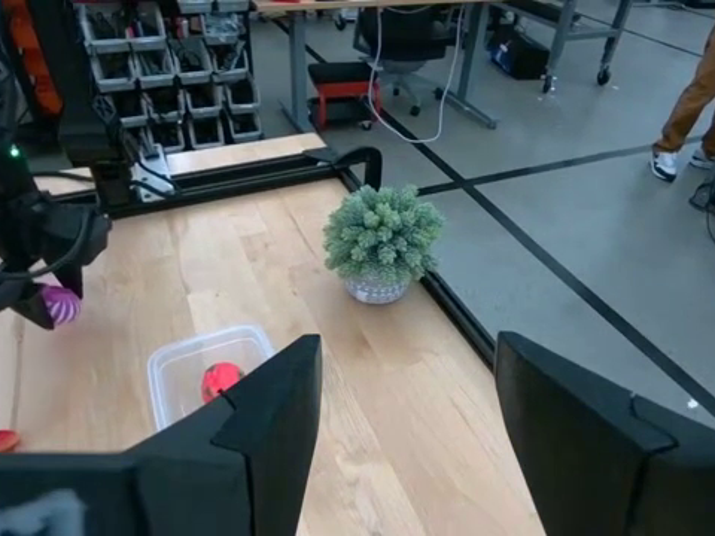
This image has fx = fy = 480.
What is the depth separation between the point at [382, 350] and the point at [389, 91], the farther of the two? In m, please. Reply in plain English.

With the point at [382, 350] set to zero depth, the point at [389, 91] sits at 2.80 meters.

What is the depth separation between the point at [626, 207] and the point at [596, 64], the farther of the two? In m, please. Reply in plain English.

With the point at [626, 207] set to zero depth, the point at [596, 64] sits at 1.70 meters.

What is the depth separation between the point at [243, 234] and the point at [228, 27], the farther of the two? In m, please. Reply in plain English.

With the point at [243, 234] set to zero depth, the point at [228, 27] sits at 1.34 meters.

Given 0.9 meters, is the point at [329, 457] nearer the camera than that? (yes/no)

Yes

